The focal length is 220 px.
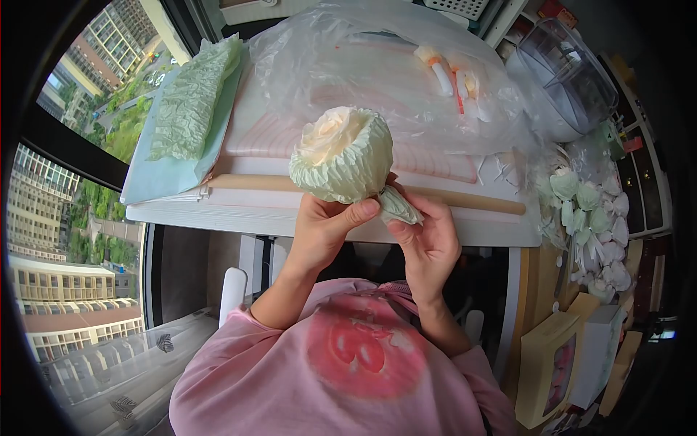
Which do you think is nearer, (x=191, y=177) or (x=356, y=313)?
(x=191, y=177)

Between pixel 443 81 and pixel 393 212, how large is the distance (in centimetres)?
31.3

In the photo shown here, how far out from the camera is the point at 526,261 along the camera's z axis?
0.325 m

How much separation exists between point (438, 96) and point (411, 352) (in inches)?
15.87

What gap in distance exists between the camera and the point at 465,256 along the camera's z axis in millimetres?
948

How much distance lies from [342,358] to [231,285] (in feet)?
0.975

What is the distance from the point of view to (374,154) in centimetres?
13.1

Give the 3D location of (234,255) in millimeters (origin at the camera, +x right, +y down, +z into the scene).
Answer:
(-565, 171, 998)

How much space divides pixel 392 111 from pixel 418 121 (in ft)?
0.135

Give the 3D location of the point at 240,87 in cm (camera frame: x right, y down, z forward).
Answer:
(-19.4, -23.8, 31.4)

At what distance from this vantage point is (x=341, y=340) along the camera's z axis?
0.242 m

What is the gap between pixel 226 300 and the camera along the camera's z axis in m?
0.388

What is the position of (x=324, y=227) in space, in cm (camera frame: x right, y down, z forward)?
(-2.1, 0.6, 19.2)

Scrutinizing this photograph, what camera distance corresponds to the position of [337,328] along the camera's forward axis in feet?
0.855

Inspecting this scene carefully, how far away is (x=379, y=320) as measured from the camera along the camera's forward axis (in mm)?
349

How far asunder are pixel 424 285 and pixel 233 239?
3.253ft

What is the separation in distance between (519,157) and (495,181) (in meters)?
0.078

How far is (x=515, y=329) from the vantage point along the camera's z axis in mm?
313

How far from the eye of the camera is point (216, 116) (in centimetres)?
30.2
